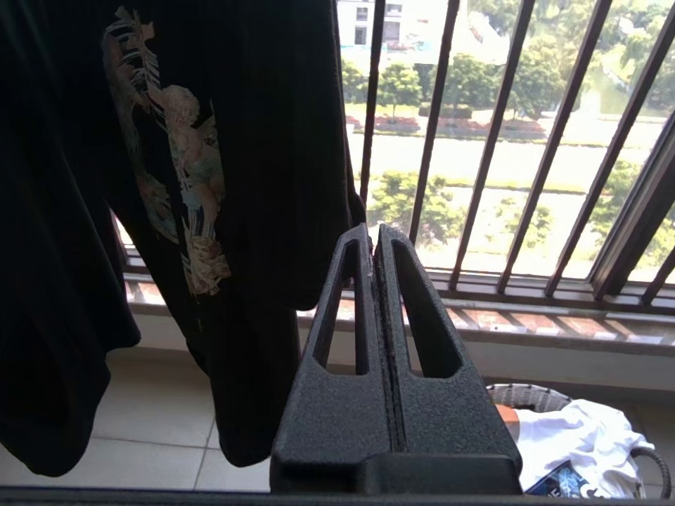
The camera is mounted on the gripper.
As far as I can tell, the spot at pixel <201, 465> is 117.6 cm from the camera.
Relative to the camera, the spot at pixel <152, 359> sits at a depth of 136.1 cm.
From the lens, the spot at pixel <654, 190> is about 107.8 cm away.
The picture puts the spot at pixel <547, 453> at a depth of 83.7 cm.
